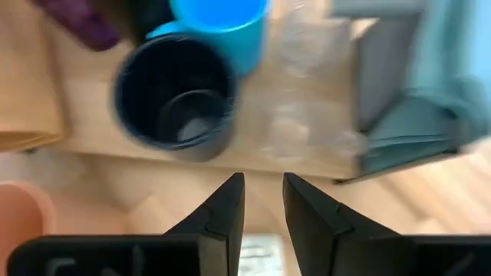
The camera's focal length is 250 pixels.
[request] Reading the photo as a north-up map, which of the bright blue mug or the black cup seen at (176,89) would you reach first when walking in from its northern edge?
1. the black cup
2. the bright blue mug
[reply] 2
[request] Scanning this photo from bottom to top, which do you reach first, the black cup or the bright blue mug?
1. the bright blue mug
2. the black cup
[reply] 2
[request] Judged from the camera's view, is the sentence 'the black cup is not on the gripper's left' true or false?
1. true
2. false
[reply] 2
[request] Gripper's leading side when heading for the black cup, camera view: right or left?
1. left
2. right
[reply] 1
